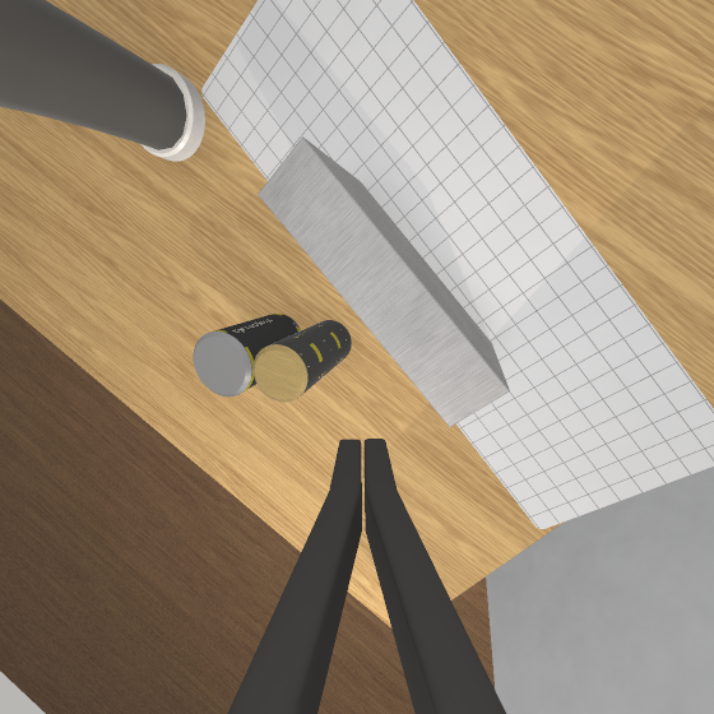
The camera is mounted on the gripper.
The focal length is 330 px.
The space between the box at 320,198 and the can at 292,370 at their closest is 7 cm.
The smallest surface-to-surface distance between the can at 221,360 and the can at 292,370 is 1 cm.
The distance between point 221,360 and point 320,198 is 18 cm.
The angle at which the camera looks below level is 67 deg.
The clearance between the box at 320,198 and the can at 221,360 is 11 cm.
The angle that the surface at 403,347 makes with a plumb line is 90 deg.
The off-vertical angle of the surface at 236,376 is 90 deg.
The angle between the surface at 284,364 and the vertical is 90 deg.
